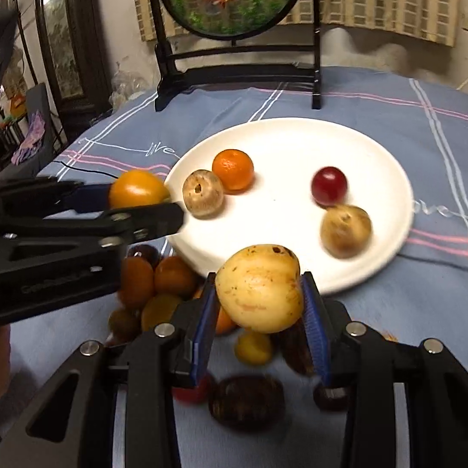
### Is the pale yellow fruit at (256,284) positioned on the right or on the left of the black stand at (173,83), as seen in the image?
right

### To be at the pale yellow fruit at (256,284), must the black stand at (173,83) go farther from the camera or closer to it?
closer

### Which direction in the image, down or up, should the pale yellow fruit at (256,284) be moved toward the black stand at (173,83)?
up

